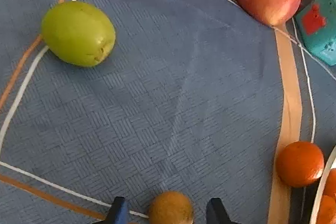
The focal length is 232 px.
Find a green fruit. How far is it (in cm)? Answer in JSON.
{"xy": [78, 33], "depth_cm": 11.1}
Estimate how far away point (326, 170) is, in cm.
14.9
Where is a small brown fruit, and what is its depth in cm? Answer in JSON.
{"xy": [170, 214], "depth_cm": 11.5}
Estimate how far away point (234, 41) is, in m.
0.18
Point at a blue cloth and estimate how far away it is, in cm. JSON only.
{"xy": [161, 102], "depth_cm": 14.7}
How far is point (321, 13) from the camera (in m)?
0.20
